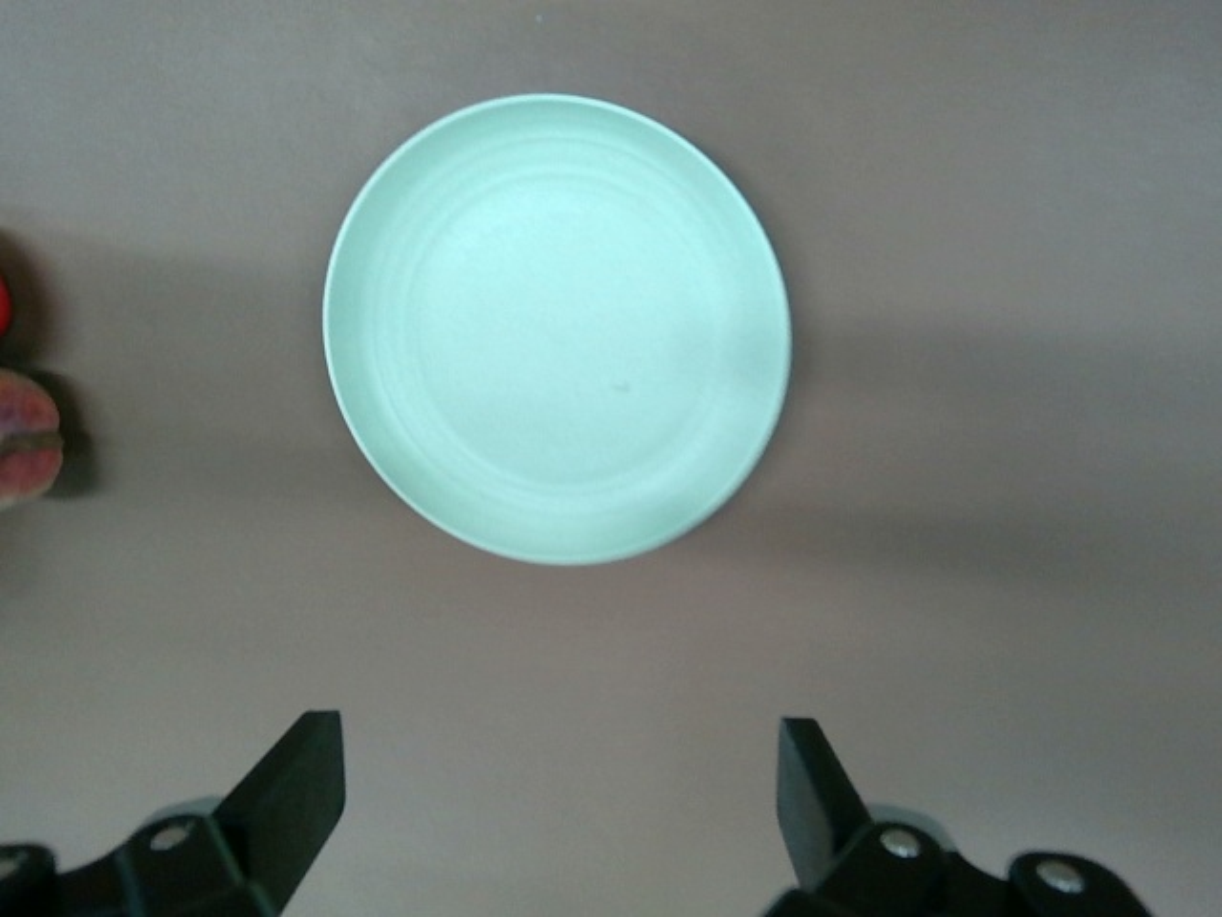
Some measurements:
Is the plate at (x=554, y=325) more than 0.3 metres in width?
No.
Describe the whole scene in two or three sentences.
A round, pale mint-green plate sits empty on a plain greyish-brown surface. At the left edge, a reddish rounded object and a sliver of something bright red are partly cut off. Two black gripper fingers reach in from the bottom corners.
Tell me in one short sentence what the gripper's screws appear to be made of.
They appear to be made of shiny metal.
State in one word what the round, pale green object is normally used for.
Eating
